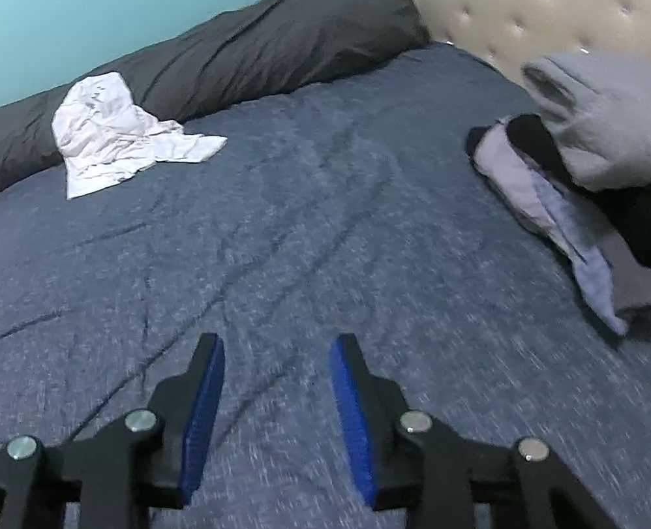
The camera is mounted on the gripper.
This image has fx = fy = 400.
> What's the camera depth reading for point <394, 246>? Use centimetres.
I'd estimate 50.4 cm.
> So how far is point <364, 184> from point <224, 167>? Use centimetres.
Just about 28.4 cm.
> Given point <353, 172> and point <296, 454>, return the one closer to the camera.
Point <296, 454> is the nearer one.
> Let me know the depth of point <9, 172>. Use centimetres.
Somewhere near 78.8 cm.
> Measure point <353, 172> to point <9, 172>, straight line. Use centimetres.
About 89.2 cm.
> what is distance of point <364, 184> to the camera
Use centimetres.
About 61.4 cm from the camera.
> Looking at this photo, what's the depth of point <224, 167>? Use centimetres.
Estimated at 72.7 cm.
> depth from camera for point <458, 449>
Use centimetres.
Around 7.2 cm.
